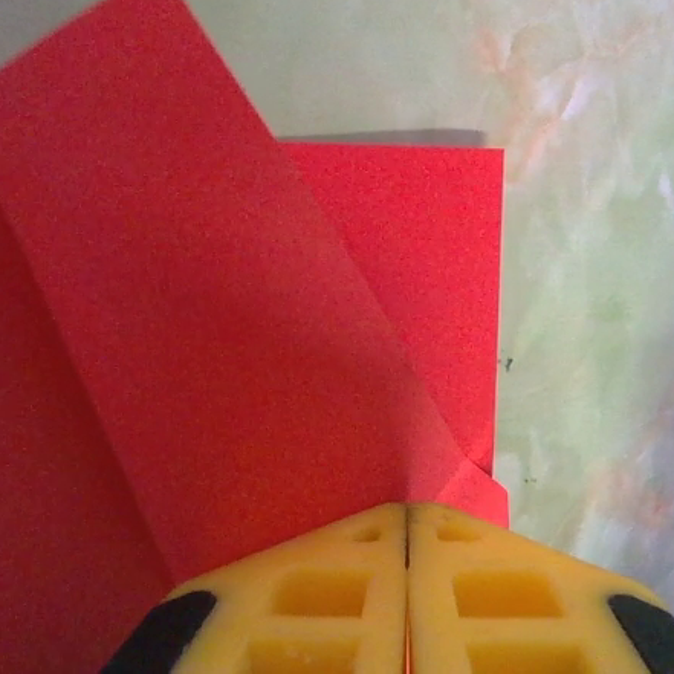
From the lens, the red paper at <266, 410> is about 2.9 inches away.
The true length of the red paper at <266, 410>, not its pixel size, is 2.5 inches.
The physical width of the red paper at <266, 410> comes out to 1.3 inches.
